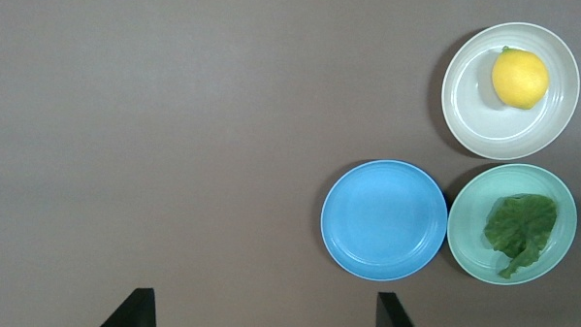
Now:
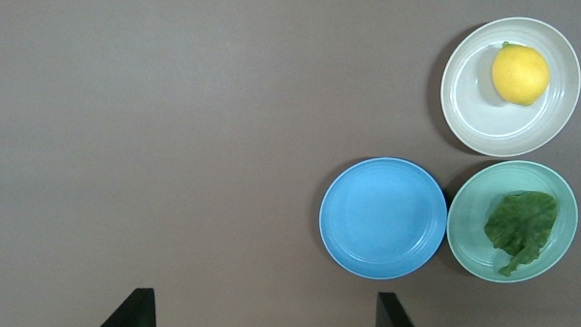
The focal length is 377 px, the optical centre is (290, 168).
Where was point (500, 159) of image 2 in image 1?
[500, 162]
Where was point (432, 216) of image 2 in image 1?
[432, 219]
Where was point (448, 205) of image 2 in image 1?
[449, 207]
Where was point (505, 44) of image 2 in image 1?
[505, 48]
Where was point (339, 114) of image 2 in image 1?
[341, 116]
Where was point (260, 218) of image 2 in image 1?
[262, 220]
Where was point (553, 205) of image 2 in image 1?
[552, 208]
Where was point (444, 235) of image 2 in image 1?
[445, 237]
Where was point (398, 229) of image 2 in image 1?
[398, 231]
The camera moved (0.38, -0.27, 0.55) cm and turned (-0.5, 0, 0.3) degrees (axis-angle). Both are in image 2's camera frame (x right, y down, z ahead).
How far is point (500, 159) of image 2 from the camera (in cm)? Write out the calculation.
Match in image 1: (500, 162)
Lens distortion: small
Corrected for the turn = (500, 162) rotated by (0.5, 0, -0.3) degrees = (500, 158)
Disparity in y = 158 - 159 = -1 px, too small to triangulate
Estimated depth ≈ 58.1 cm
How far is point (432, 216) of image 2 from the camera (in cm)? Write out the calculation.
Match in image 1: (432, 219)
Lens distortion: small
Corrected for the turn = (432, 219) rotated by (0.5, 0, -0.3) degrees = (432, 215)
Disparity in y = 215 - 216 = -1 px, too small to triangulate
Estimated depth ≈ 59.1 cm
